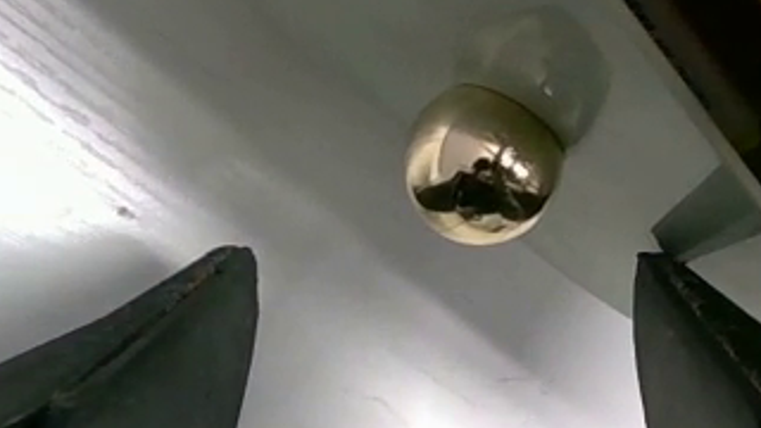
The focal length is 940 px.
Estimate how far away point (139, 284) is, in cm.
16.5
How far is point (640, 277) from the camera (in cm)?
13.7
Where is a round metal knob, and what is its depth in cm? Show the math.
Pixel: (483, 158)
Opposite edges: (445, 236), (513, 100)
Apparent size = √((513 − 445)² + (236 − 100)²) = 152 px
Physical size ≈ 2.4 cm
Depth = focal length × physical size / apparent size = 940 × 2.4 / 152 = 14.8 cm
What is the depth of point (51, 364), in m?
0.094
